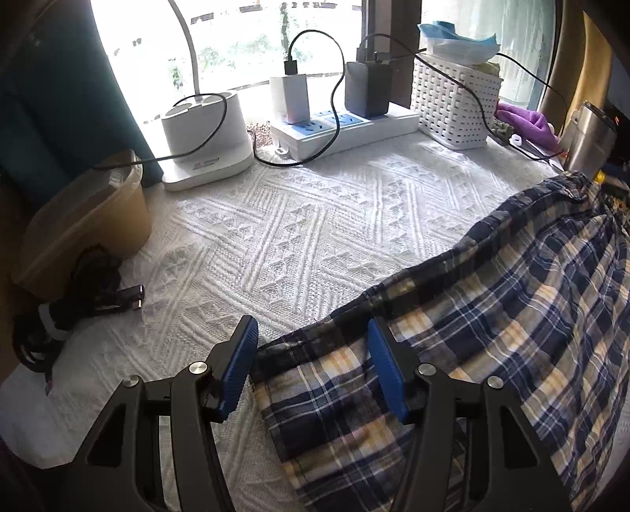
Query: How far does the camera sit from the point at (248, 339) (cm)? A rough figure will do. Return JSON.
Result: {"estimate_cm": 10}
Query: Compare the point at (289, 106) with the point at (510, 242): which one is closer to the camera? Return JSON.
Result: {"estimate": "point at (510, 242)"}
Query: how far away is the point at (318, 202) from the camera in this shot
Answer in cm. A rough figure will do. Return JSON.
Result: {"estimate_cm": 17}
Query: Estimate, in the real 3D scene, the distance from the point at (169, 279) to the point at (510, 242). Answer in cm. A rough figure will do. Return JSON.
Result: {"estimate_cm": 24}
